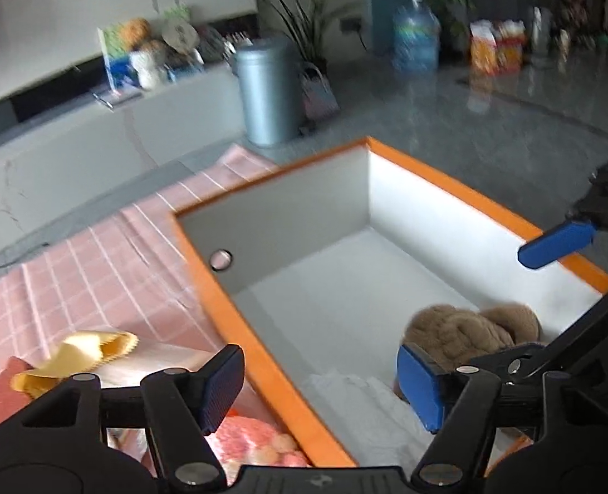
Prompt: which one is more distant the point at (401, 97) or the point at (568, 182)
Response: point at (401, 97)

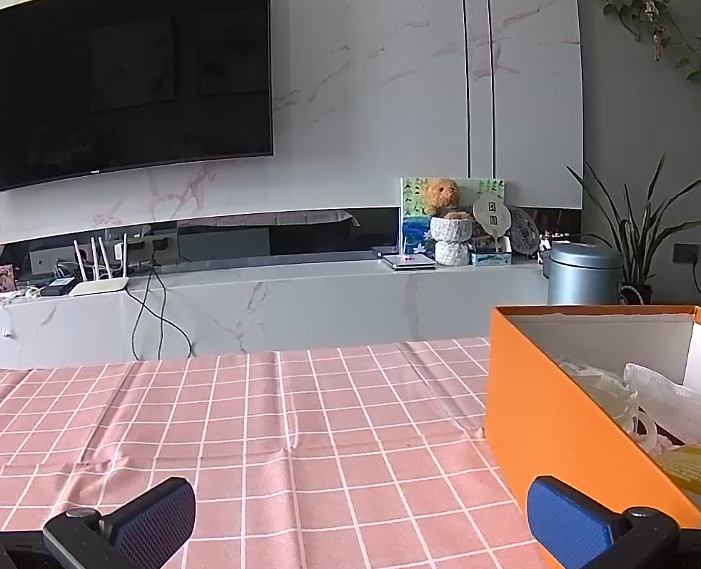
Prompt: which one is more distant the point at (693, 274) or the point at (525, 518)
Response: point at (693, 274)

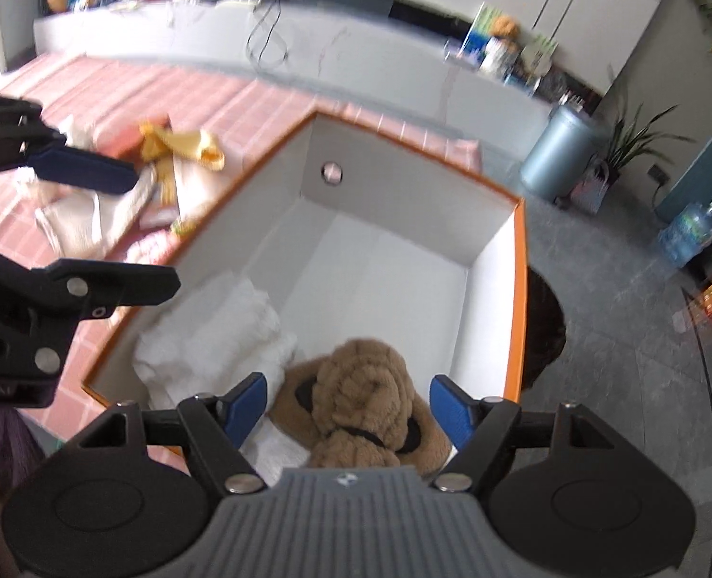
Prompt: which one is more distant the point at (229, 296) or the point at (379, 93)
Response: point at (379, 93)

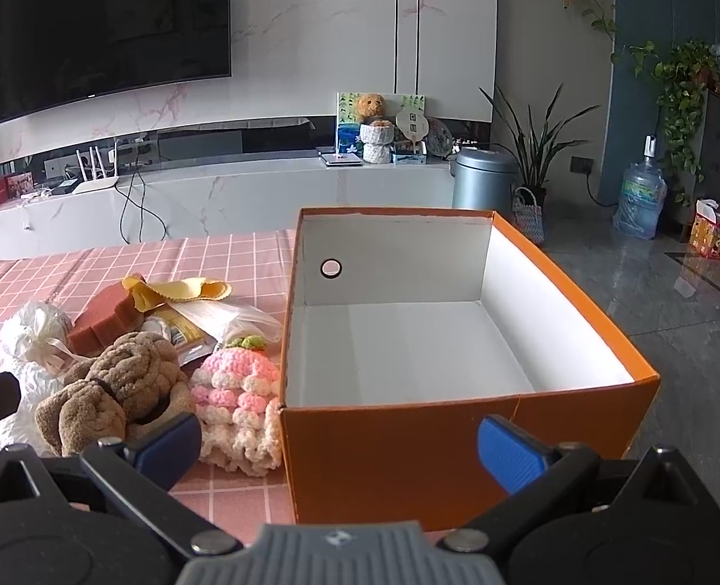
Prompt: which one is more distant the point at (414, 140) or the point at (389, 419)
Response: point at (414, 140)

